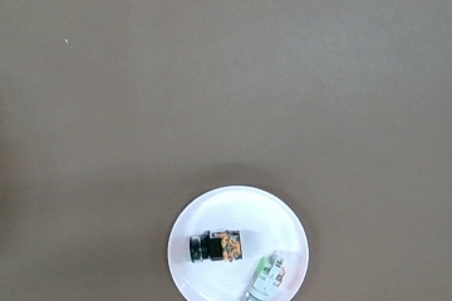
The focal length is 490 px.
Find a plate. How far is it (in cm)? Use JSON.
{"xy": [214, 286], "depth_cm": 65.7}
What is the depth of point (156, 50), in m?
0.629
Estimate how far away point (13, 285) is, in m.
0.674
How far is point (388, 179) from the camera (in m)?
0.636
